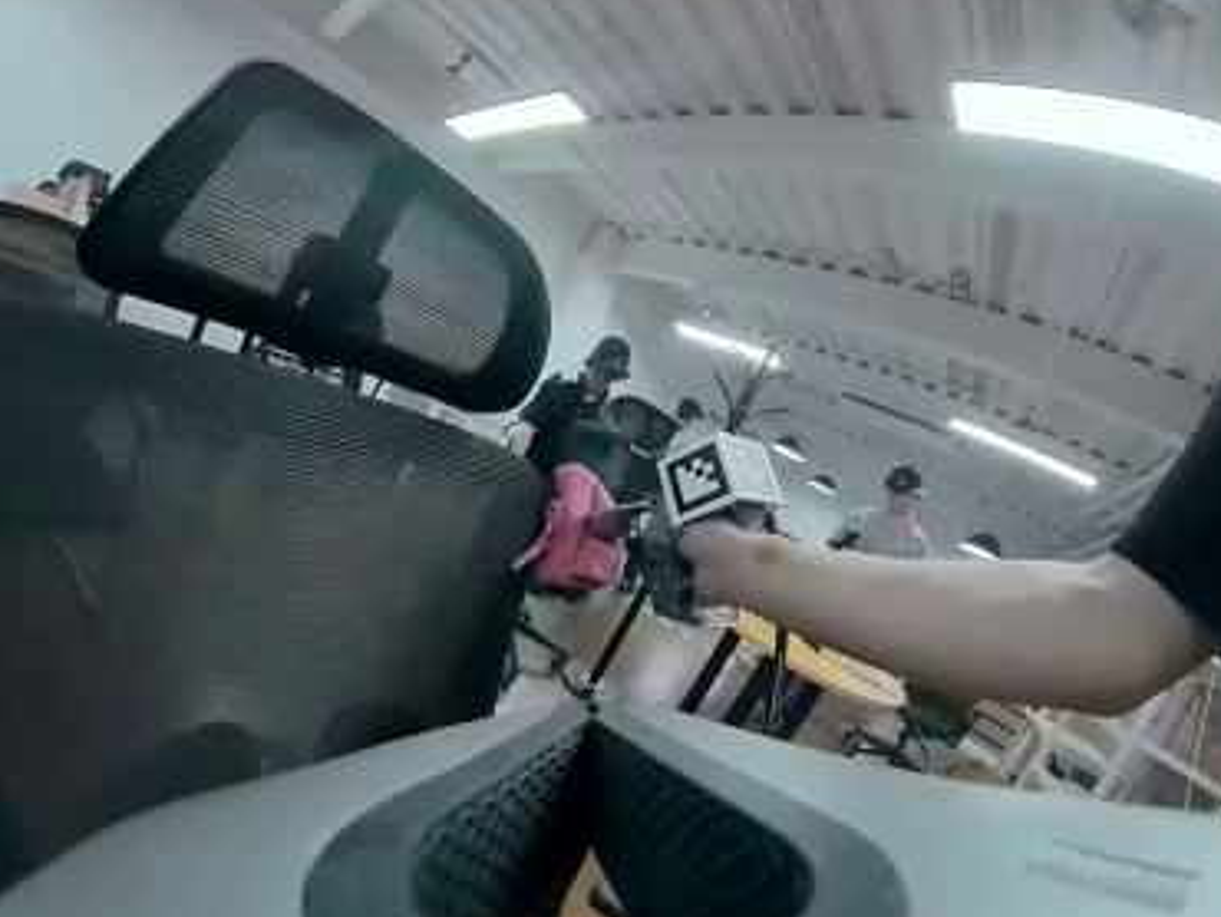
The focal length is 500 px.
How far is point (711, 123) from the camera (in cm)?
243.4
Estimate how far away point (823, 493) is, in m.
4.762
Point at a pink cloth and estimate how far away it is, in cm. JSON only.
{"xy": [572, 559], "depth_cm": 51.1}
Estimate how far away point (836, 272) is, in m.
3.355
